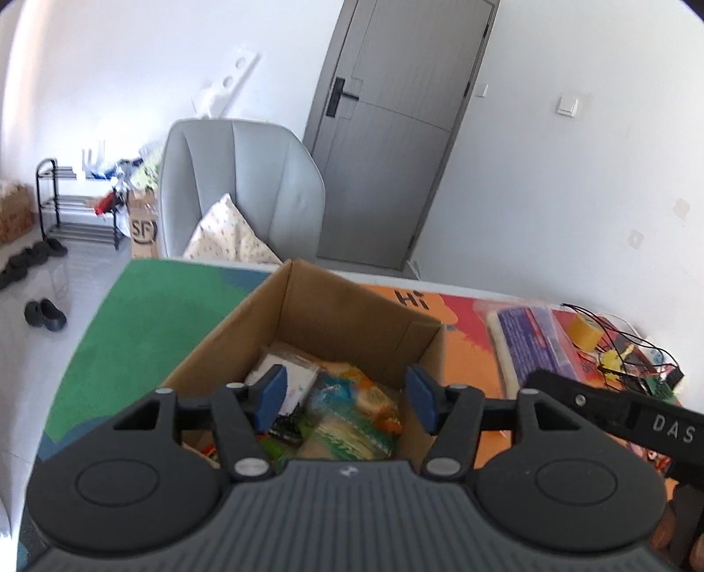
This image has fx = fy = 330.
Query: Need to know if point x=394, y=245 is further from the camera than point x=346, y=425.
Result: yes
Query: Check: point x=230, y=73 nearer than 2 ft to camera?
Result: no
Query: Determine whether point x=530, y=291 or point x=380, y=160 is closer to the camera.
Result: point x=530, y=291
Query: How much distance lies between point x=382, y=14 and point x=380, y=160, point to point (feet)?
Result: approx. 2.9 ft
